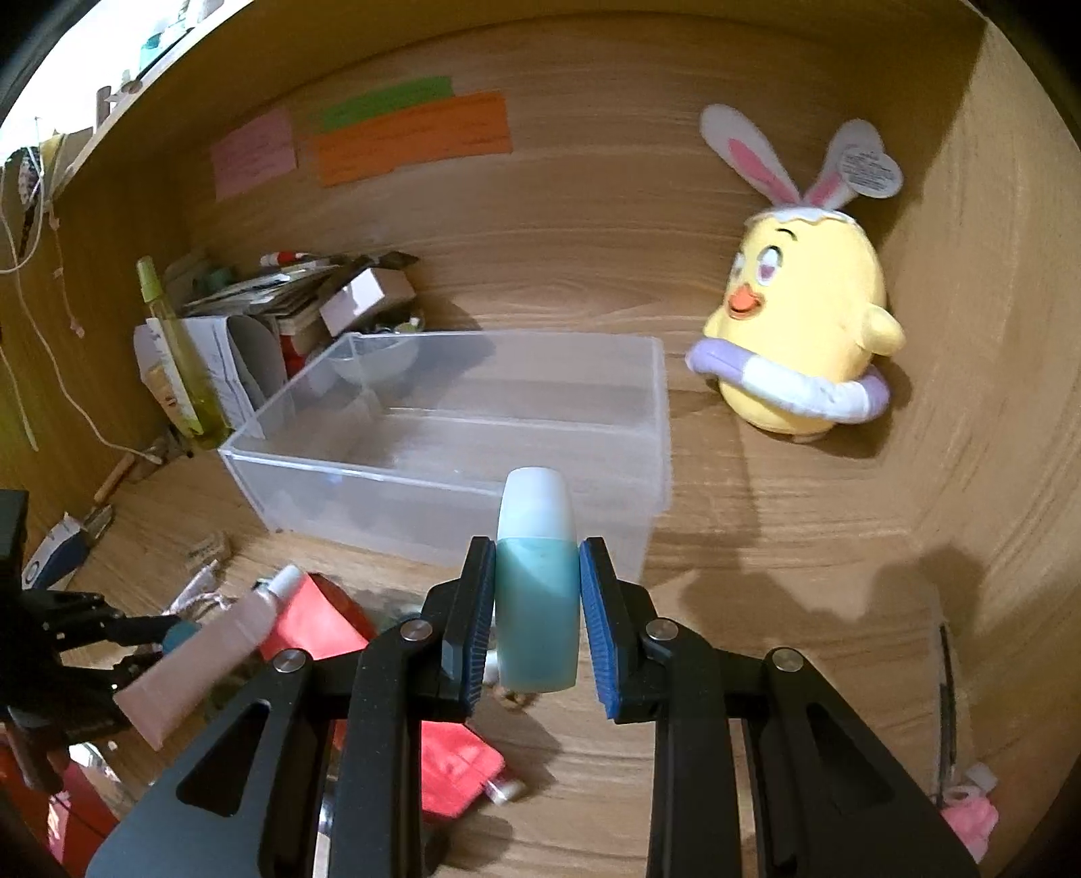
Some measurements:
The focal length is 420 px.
Q: Is the width of the white cap at (536, 506) small enough for fingers that open to 0.01m? (yes/no)
A: no
Q: In the picture, does the path from the yellow chick plush to the white cap at (536, 506) go down or up?
A: down
Q: When the yellow chick plush is moved over to the white cap at (536, 506), does it end up farther from the camera or closer to it?
A: closer
Q: Imagine someone sliding the white cap at (536, 506) over to the yellow chick plush. Right or left, in the image?
A: right
